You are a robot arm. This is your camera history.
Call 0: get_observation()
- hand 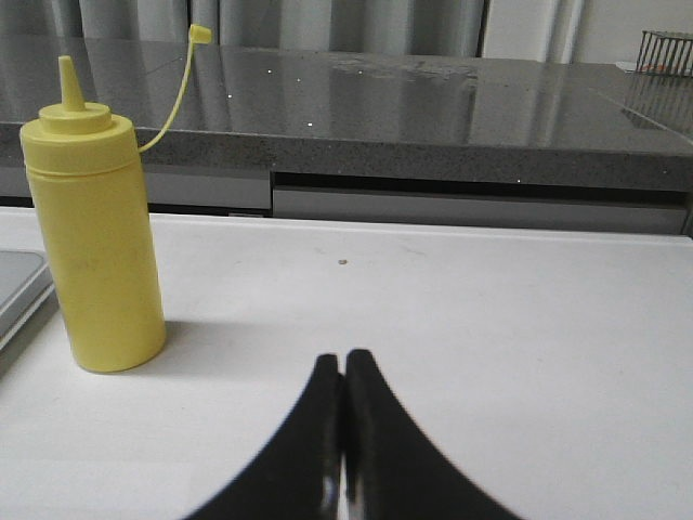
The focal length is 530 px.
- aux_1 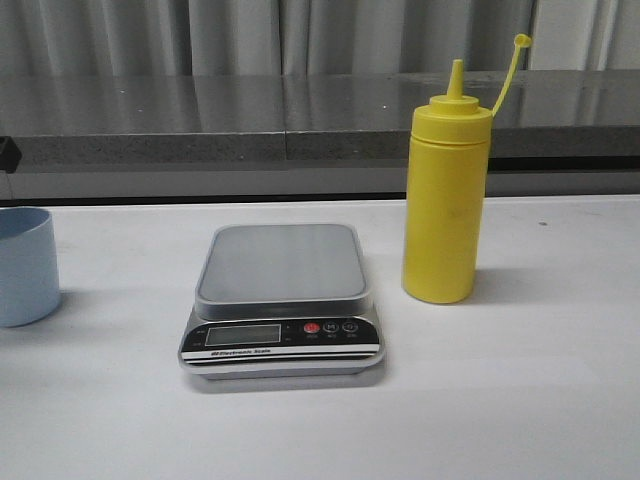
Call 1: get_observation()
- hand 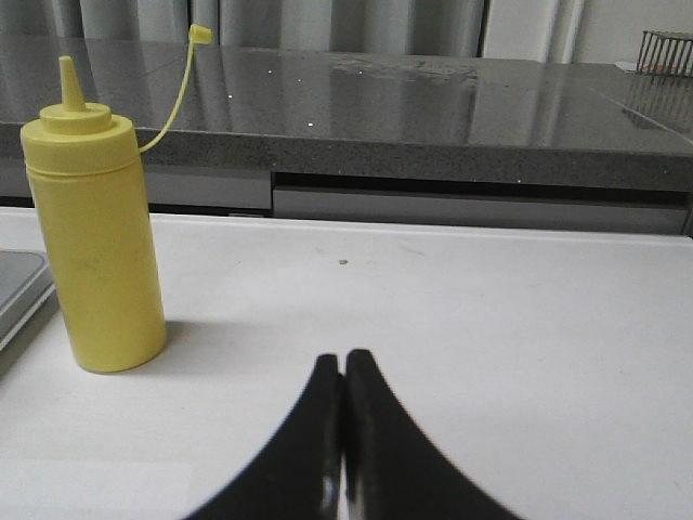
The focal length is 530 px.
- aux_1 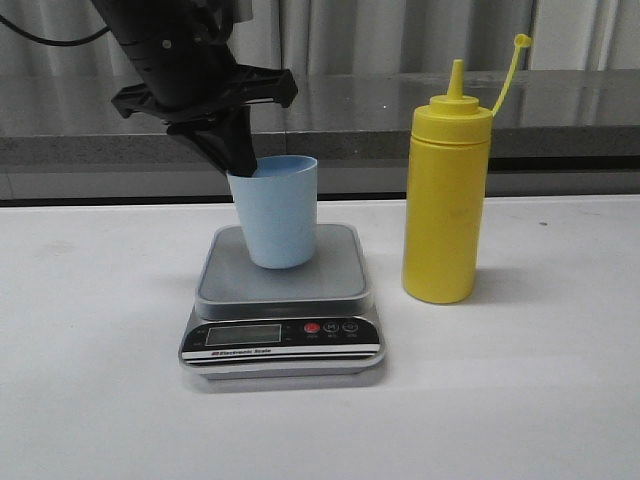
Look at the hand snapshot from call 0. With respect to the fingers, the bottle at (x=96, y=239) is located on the left.
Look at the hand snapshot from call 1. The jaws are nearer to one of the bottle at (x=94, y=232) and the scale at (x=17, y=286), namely the bottle.
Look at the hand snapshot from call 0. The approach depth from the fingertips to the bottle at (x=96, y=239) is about 19.5 cm.
